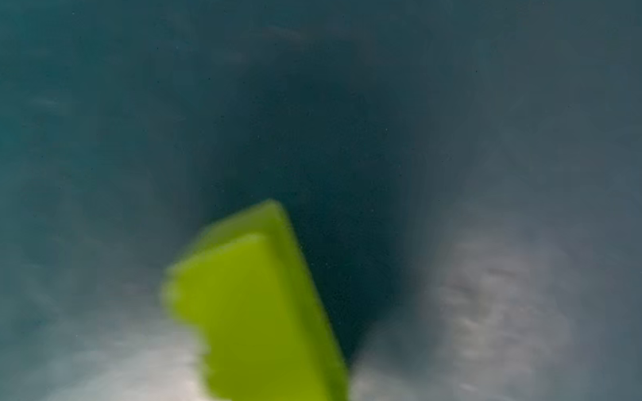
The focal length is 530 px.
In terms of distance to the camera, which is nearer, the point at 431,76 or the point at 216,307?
the point at 216,307

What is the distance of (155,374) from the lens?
0.14 m

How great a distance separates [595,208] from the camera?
0.13 meters

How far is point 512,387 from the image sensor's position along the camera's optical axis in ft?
0.46

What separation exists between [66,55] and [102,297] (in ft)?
0.19

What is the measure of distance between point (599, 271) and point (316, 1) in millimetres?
88

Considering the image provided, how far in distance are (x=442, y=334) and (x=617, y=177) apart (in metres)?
0.05

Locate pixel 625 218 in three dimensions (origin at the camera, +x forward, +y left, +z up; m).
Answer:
(0.133, -0.068, -0.003)

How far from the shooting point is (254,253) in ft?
0.33

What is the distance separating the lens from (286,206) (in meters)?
0.13

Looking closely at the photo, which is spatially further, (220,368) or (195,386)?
(195,386)

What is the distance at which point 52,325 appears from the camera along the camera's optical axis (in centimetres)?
13.6

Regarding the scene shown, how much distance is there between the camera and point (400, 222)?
132mm

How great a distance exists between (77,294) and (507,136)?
0.368 ft

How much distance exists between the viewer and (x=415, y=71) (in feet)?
0.41

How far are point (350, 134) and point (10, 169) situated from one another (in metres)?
0.09

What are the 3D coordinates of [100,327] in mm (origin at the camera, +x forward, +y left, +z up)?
(137, 58, -31)

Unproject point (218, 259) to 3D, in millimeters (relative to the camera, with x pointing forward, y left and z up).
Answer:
(102, 20, -10)

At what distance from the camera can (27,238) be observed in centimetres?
13.2

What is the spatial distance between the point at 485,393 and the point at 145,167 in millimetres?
97
